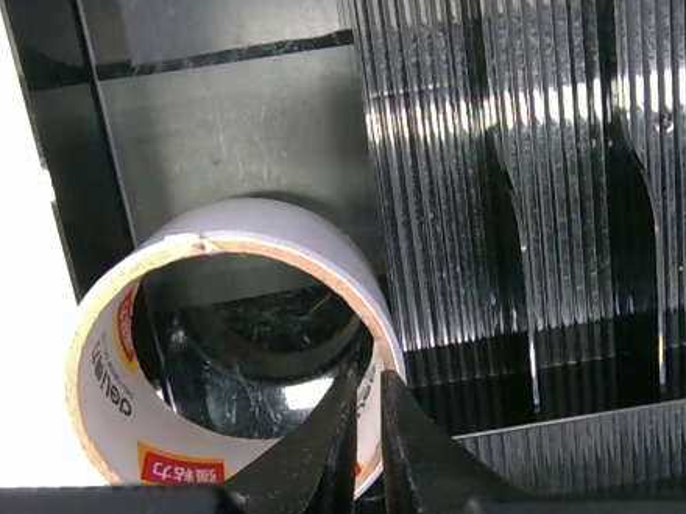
Query: Find the distance between pixel x=304, y=259 and the camera. Give it in cm. Leave out the unit.
Result: 13.8
Query: If I'm looking through this camera, how far away is pixel x=92, y=44? Give it in cm. Leave out the unit.
Result: 20.6
Query: Taking pixel x=86, y=237 as the reference, how far behind it is pixel x=282, y=332 in depth? Give it in cm. Leave out the unit.
Result: 4.0
Query: Estimate depth: pixel x=345, y=120. Give it in cm. Leave out the unit.
Result: 21.1
Query: How far is pixel x=3, y=187 from pixel x=282, y=332? Give it in cm. Leave out the unit.
Result: 10.6
Query: what is distance of pixel x=234, y=282 to the camera
Give it in cm. Leave out the unit.
Result: 21.8
